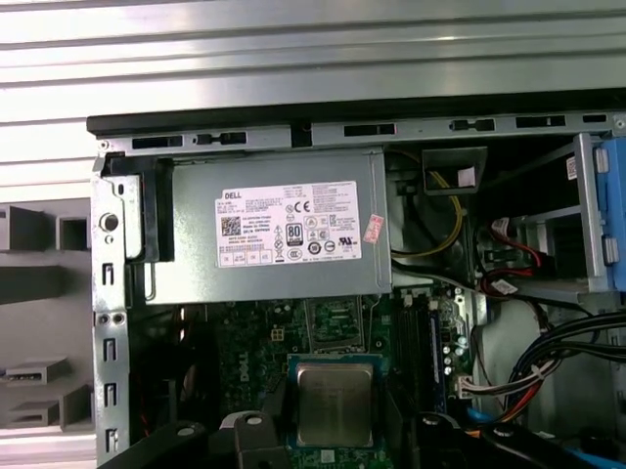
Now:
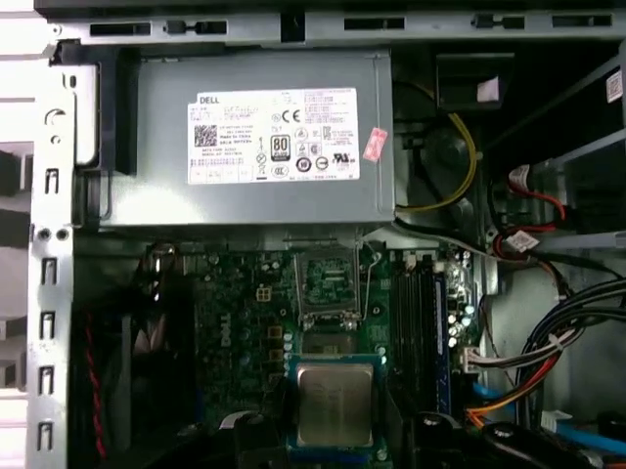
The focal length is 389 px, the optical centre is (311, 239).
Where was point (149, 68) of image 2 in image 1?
[181, 170]
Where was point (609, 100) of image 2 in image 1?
[569, 177]
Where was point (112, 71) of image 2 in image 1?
[152, 178]
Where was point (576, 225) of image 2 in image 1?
[550, 271]
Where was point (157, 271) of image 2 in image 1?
[183, 318]
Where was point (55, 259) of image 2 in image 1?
[113, 339]
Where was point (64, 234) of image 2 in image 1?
[119, 317]
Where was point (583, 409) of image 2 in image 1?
[568, 424]
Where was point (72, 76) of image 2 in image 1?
[120, 185]
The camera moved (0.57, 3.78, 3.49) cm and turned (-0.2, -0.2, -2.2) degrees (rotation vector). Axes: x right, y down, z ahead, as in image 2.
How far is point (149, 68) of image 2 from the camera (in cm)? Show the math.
In image 1: (181, 170)
Lens distortion: small
With the camera's turn undone = (181, 170) rotated by (0.2, 0.2, 2.2) degrees = (185, 164)
Shift in y = 164 − 68 = 96 px
Pixels from centre = 164 − 239 = -75 px
Depth = (focal length × move down − pixels from centre × move ahead) ÷ shift = (389 × 3.78 − (-75) × 3.49) ÷ 96 = (1470.42 − (-261.75)) ÷ 96 = 1732.17 ÷ 96 = 18.0 cm
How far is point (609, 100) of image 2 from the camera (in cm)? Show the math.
In image 1: (569, 177)
Lens distortion: small
With the camera's turn undone = (569, 177) rotated by (0.2, 0.2, 2.2) degrees = (573, 185)
Shift in y = 185 − 100 = 85 px
Pixels from centre = 185 − 239 = -54 px
Depth = (focal length × move down − pixels from centre × move ahead) ÷ shift = (389 × 3.78 − (-54) × 3.49) ÷ 85 = (1470.42 − (-188.46)) ÷ 85 = 1658.88 ÷ 85 = 19.5 cm
